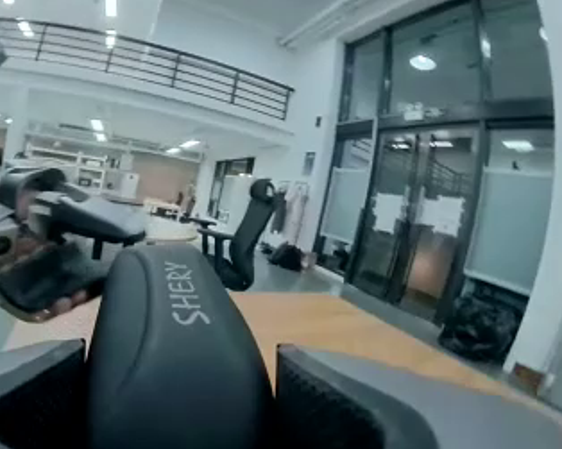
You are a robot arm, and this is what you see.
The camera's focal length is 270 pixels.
**Question:** Depth reading at the point at x=296, y=49?
**Answer:** 560 centimetres

**Question:** Depth reading at the point at x=102, y=88?
**Answer:** 351 centimetres

**Question:** Depth reading at the point at x=417, y=228?
**Answer:** 381 centimetres

**Question:** Depth reading at the point at x=374, y=27?
**Answer:** 432 centimetres

